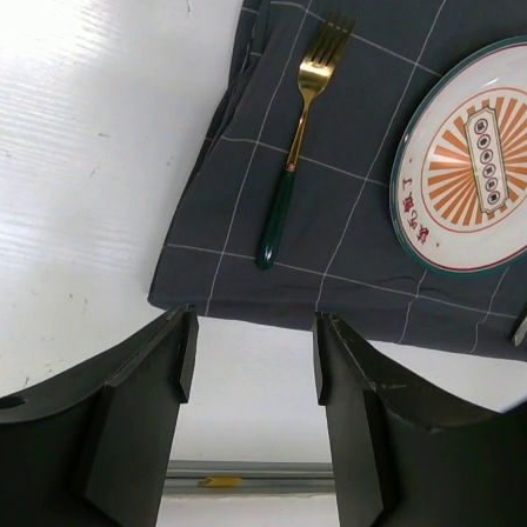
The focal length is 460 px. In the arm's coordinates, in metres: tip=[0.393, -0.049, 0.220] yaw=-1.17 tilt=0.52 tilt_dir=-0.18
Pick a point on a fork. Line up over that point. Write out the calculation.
Fork: pixel (326, 47)
Going straight down, the gripper lands at: (176, 168)
Error right in the image ≈ 0.104 m
Error up in the image ≈ 0.078 m
Image right, in the arm's axes = (cos(yaw), sin(yaw)) = (cos(-1.17), sin(-1.17)) = (0.390, -0.921)
Image up, in the arm's axes = (-sin(yaw), cos(yaw)) = (0.921, 0.390)
Move = error right · image right + error up · image up = 0.104 · (0.390, -0.921) + 0.078 · (0.921, 0.390) = (0.112, -0.065) m
Goal = tip + move = (0.393, -0.049) + (0.112, -0.065) = (0.505, -0.114) m
Distance to move = √(0.112² + (-0.065)²) = 0.129 m
Lined up before the move (within 0.02 m)? 0.129 ≥ 0.02, so no
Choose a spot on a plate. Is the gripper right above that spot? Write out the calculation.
Plate: pixel (499, 147)
Going straight down, the gripper lands at: (176, 168)
Error right in the image ≈ 0.267 m
Error up in the image ≈ 0.003 m
Image right, in the arm's axes = (cos(yaw), sin(yaw)) = (cos(-1.17), sin(-1.17)) = (0.390, -0.921)
Image up, in the arm's axes = (-sin(yaw), cos(yaw)) = (0.921, 0.390)
Move = error right · image right + error up · image up = 0.267 · (0.390, -0.921) + 0.003 · (0.921, 0.390) = (0.107, -0.245) m
Goal = tip + move = (0.393, -0.049) + (0.107, -0.245) = (0.500, -0.294) m
Distance to move = √(0.107² + (-0.245)²) = 0.267 m
Lined up (within 0.02 m)? 0.267 ≥ 0.02, so no
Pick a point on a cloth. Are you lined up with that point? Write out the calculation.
Cloth: pixel (342, 264)
Going straight down, the gripper lands at: (176, 168)
Error right in the image ≈ 0.135 m
Error up in the image ≈ -0.092 m
Image right, in the arm's axes = (cos(yaw), sin(yaw)) = (cos(-1.17), sin(-1.17)) = (0.390, -0.921)
Image up, in the arm's axes = (-sin(yaw), cos(yaw)) = (0.921, 0.390)
Move = error right · image right + error up · image up = 0.135 · (0.390, -0.921) + (-0.092) · (0.921, 0.390) = (-0.032, -0.160) m
Goal = tip + move = (0.393, -0.049) + (-0.032, -0.160) = (0.361, -0.209) m
Distance to move = √((-0.032)² + (-0.160)²) = 0.163 m
Lined up (within 0.02 m)? 0.163 ≥ 0.02, so no
